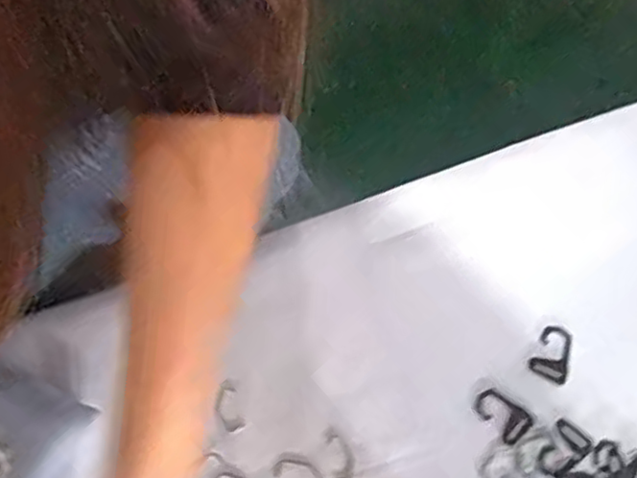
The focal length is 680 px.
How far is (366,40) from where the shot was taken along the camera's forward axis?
1410 millimetres

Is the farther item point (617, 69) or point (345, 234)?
point (617, 69)

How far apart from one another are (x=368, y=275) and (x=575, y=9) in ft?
3.465

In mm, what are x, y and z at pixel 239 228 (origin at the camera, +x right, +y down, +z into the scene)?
(-35, -4, 302)

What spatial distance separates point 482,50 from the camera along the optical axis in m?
1.361

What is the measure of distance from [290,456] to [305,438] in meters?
0.017

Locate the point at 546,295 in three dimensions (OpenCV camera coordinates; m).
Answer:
(0.184, 0.045, 0.541)

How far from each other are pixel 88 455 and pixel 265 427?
126 millimetres

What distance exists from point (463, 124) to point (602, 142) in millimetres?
772

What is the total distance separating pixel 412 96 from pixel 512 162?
2.773 feet

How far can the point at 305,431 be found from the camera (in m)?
0.506

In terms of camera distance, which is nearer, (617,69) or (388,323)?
(388,323)

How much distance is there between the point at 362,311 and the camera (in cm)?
53.2

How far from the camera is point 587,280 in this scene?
558mm

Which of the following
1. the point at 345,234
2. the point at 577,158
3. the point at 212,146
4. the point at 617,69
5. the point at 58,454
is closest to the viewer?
the point at 212,146

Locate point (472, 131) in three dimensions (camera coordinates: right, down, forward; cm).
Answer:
(31.4, -21.8, 137.3)

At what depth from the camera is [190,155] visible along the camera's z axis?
0.924 feet

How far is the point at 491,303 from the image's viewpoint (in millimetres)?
539

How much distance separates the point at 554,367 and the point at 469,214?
0.459ft

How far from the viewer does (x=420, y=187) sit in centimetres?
56.3

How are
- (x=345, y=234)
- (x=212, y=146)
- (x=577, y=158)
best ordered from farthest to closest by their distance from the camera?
1. (x=577, y=158)
2. (x=345, y=234)
3. (x=212, y=146)

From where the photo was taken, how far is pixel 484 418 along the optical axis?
0.505 m

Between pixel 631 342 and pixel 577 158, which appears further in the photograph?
pixel 577 158
